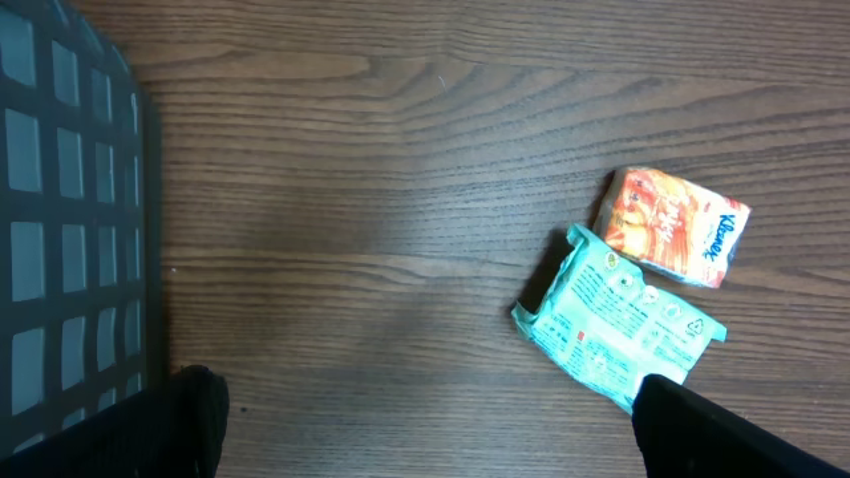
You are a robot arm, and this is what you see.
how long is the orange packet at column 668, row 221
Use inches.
3.2 inches
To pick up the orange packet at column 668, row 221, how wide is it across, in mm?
54 millimeters
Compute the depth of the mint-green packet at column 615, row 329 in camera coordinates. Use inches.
9.8 inches
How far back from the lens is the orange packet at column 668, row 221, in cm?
24.9 centimeters
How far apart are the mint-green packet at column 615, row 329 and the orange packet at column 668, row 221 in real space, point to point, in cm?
7.0 centimeters
